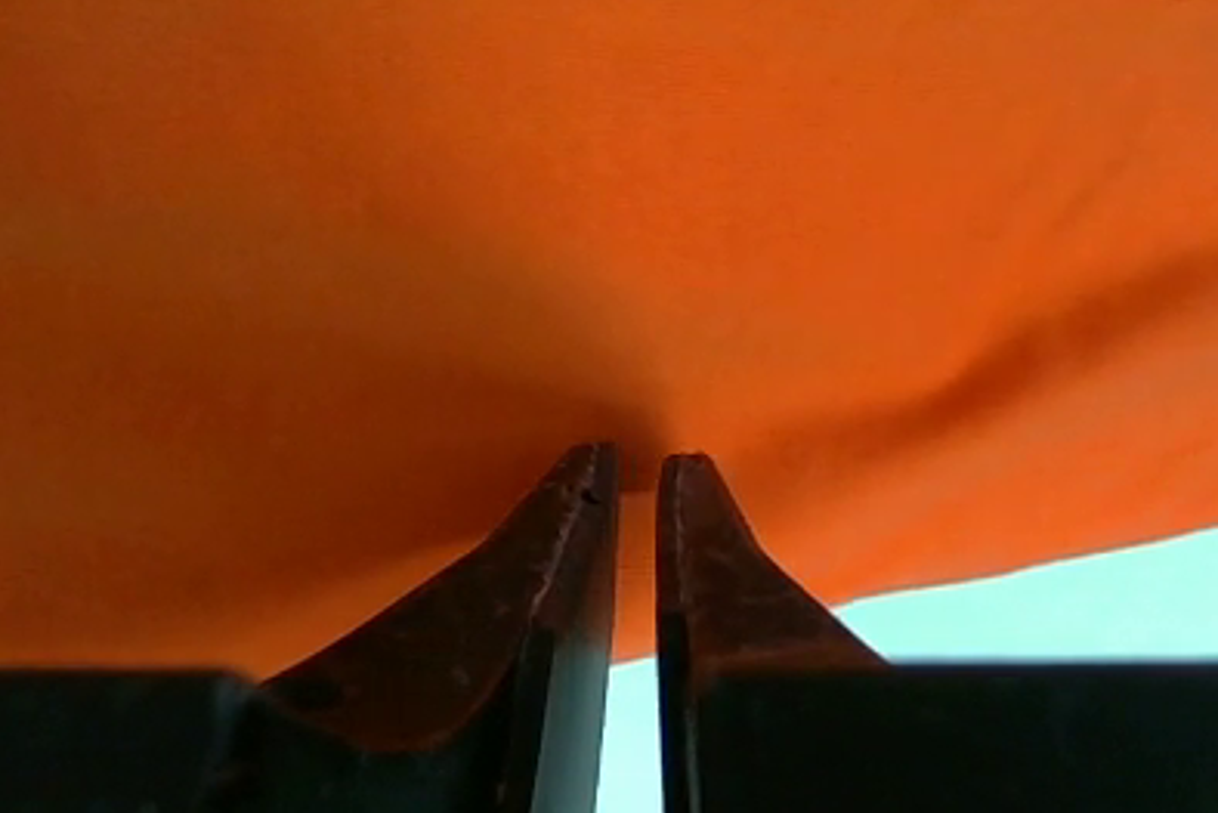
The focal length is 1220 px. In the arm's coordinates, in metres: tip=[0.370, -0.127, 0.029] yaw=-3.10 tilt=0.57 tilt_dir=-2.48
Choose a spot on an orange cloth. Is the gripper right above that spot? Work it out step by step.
Orange cloth: pixel (1046, 75)
Where the gripper would land: (614, 448)
Error right in the picture ≈ 0.063 m
Error up in the picture ≈ 0.039 m
Picture right, in the arm's axes = (cos(yaw), sin(yaw)) = (cos(-3.10), sin(-3.10)) = (-0.999, -0.042)
Picture up, in the arm's axes = (-sin(yaw), cos(yaw)) = (0.042, -0.999)
Move = error right · picture right + error up · picture up = 0.063 · (-0.999, -0.042) + 0.039 · (0.042, -0.999) = (-0.061, -0.042) m
New position = tip + move = (0.370, -0.127) + (-0.061, -0.042) = (0.309, -0.169) m
Distance to move = √((-0.061)² + (-0.042)²) = 0.074 m
Lined up (within 0.02 m)? 0.074 ≥ 0.02, so no
